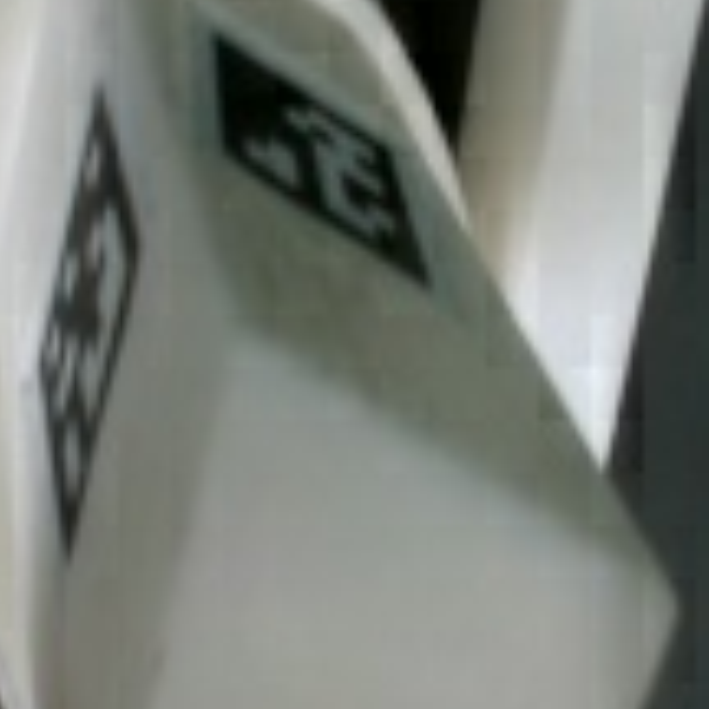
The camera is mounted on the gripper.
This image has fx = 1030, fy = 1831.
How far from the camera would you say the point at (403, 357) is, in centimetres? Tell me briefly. It's 7.9 centimeters away.
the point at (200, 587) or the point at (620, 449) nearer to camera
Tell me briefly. Closer: the point at (200, 587)
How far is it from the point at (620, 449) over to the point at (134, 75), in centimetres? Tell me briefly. About 14.1 centimeters.
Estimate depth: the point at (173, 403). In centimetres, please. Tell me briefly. I'd say 7.5 centimeters.
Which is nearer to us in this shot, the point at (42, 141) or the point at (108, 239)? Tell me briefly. the point at (108, 239)
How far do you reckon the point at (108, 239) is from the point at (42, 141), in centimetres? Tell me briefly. 2.8 centimeters or so.
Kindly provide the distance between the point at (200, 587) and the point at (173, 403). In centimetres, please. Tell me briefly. About 0.9 centimeters.
